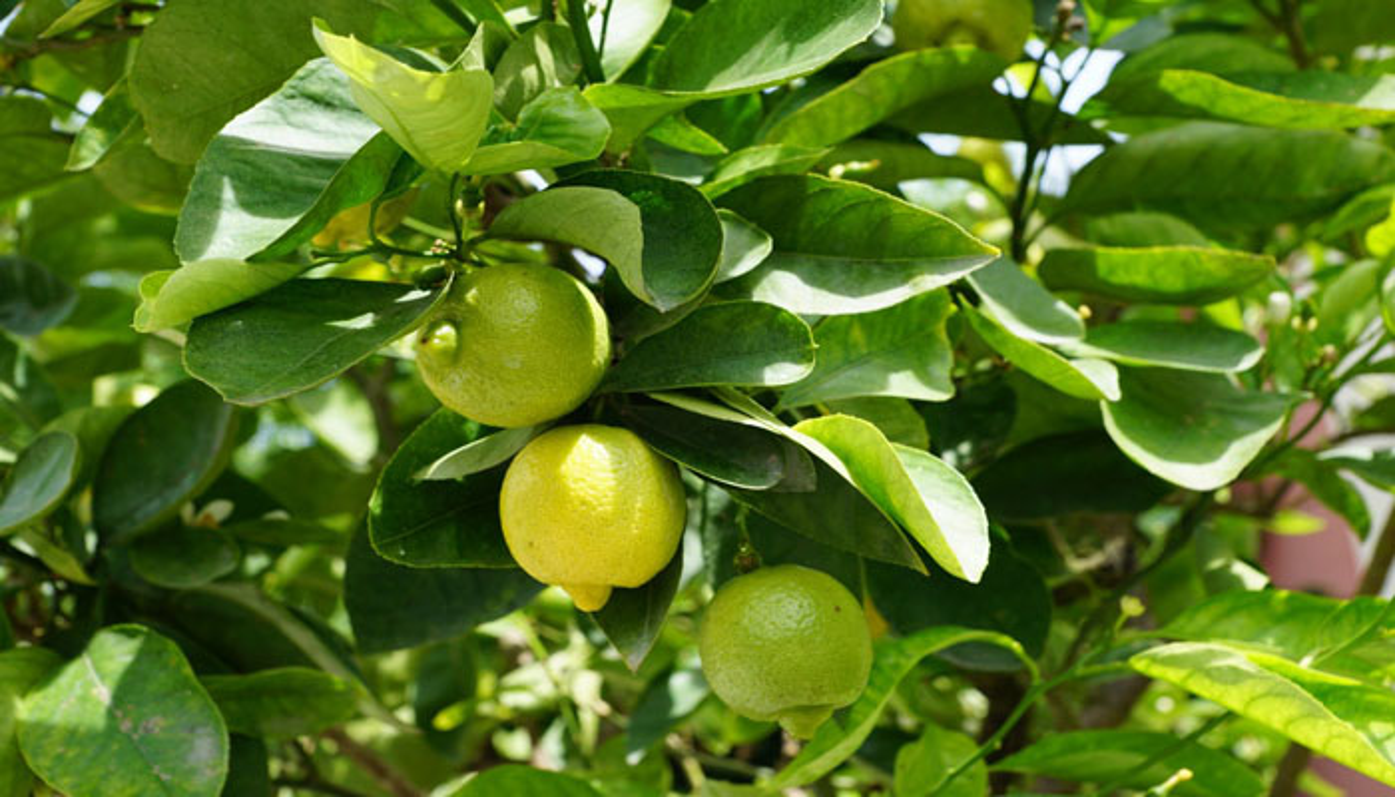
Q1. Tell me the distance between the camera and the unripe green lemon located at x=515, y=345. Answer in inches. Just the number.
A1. 25.9

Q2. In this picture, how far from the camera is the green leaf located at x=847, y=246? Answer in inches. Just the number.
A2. 28.8

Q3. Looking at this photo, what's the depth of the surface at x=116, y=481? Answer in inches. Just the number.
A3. 36.1

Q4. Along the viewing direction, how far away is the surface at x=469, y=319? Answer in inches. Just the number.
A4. 26.0

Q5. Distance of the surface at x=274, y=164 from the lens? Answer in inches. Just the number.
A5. 26.1

